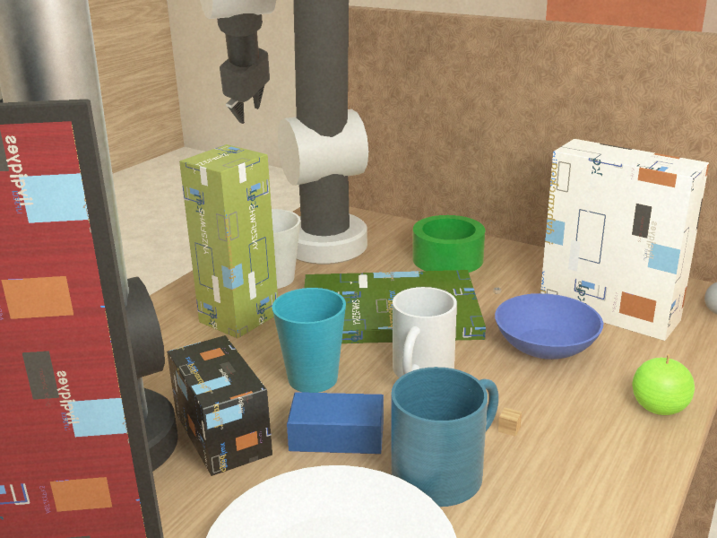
The additional distance from the camera to the bowl @ column 548, row 325, beyond the block @ column 336, row 422, is 21.3 cm.
From the viewpoint of this photo, point column 505, row 225 is 123.9 cm away.
The estimated depth of point column 77, row 195 from the camera is 42.1 cm.
In camera coordinates, point column 203, row 281 has a depth of 100.2 cm.
From the viewpoint of this photo, point column 544, row 485 is 75.8 cm away.
